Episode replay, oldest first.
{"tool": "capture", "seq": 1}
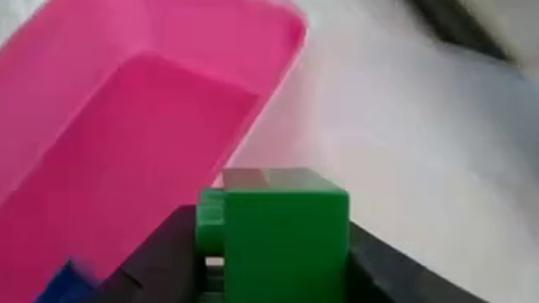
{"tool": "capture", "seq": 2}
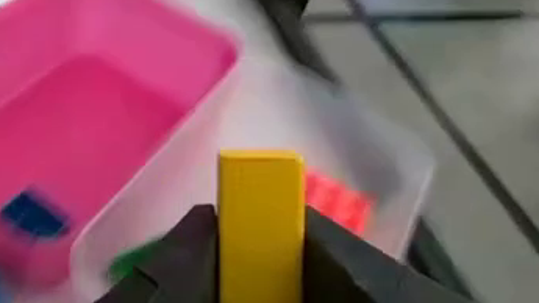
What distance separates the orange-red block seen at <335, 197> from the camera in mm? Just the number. 327
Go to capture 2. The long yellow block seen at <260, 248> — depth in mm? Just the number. 89
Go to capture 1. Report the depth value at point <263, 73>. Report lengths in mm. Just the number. 282
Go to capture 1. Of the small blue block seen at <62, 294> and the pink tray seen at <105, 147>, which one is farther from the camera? pink tray
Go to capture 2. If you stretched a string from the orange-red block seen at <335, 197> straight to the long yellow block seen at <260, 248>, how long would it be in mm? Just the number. 242
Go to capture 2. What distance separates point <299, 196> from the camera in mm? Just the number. 90
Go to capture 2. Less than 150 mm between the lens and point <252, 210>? Yes
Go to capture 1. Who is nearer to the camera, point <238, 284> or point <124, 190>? point <238, 284>
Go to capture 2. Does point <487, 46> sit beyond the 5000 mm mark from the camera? No
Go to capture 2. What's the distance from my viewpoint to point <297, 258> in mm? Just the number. 90
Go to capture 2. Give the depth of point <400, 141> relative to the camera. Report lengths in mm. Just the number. 319
